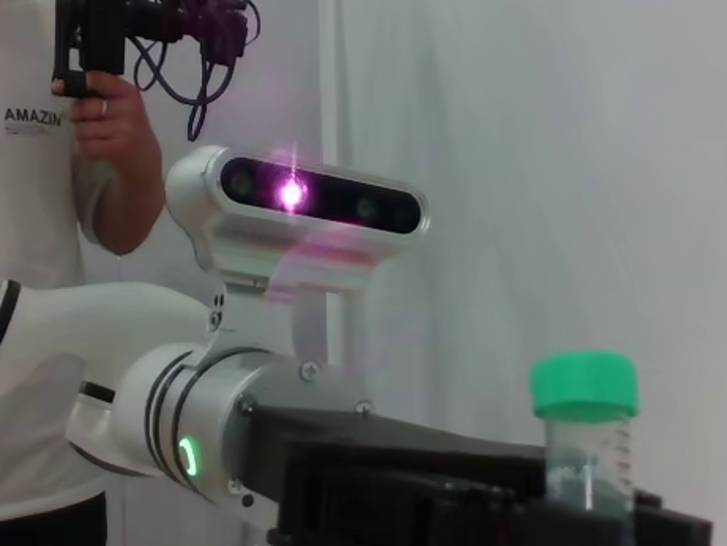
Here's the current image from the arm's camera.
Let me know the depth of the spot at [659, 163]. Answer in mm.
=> About 780 mm from the camera.
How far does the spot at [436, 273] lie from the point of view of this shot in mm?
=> Roughly 1236 mm.
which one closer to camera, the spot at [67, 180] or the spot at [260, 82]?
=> It looks like the spot at [67, 180] is nearer.
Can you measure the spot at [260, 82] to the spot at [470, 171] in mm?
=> approx 728 mm
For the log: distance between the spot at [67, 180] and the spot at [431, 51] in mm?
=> Best guess: 505 mm.
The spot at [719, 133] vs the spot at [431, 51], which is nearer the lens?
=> Going with the spot at [719, 133].
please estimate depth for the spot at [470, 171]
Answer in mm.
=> Somewhere near 1131 mm.
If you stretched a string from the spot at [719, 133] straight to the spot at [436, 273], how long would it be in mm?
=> Roughly 560 mm.
